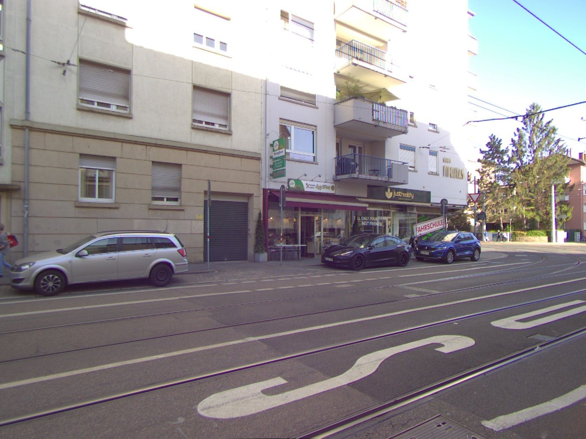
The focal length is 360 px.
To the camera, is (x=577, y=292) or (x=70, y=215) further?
(x=70, y=215)

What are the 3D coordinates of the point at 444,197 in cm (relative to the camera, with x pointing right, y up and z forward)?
(1044, 148, 2544)

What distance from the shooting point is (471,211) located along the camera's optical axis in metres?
61.1

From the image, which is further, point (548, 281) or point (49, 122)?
point (49, 122)

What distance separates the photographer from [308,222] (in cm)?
2313

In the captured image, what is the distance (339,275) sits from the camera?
11.9 m

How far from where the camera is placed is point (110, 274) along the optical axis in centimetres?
931

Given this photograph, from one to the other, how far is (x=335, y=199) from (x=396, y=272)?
21.1 ft

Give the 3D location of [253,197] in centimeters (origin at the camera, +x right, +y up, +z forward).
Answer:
(-181, 96, 1642)

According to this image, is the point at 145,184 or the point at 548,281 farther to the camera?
the point at 145,184

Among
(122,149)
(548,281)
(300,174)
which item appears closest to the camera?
(548,281)

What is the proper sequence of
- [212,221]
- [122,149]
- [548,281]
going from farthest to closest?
1. [212,221]
2. [122,149]
3. [548,281]

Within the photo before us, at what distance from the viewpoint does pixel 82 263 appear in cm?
892

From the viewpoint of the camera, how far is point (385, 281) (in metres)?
10.2

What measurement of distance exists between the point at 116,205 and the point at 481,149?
62.1m

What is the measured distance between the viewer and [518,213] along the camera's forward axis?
218 feet

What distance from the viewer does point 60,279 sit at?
8602mm

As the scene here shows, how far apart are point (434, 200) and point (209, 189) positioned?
16.2 m

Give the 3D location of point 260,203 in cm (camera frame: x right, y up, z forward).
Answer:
(-153, 71, 1662)

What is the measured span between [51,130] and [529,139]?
6217 centimetres

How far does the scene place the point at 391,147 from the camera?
22187 mm

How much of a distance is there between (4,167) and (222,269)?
7.63 m

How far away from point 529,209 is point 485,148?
11.7 meters
